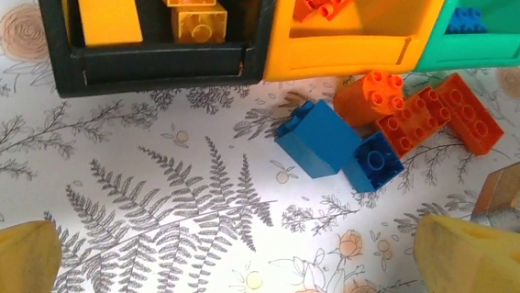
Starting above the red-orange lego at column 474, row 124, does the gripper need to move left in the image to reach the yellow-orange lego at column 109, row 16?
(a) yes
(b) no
a
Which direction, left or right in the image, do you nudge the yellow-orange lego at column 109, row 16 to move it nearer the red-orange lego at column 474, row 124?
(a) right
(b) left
a
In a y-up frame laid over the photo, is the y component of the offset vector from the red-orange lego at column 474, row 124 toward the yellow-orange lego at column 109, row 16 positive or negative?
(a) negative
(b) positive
b
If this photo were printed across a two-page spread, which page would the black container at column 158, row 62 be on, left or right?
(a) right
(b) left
b
